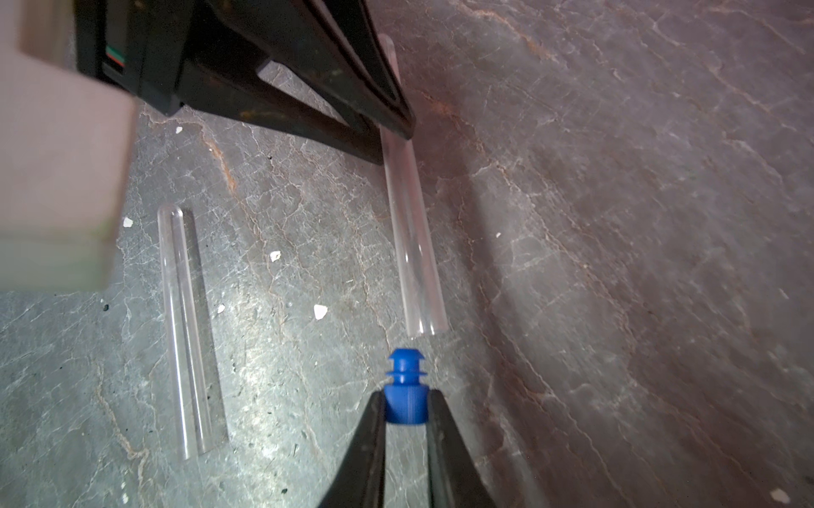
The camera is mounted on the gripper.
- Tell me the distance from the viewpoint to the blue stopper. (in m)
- 0.087 metres
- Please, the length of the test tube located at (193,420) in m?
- 0.147 metres
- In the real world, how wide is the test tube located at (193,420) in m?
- 0.020 metres
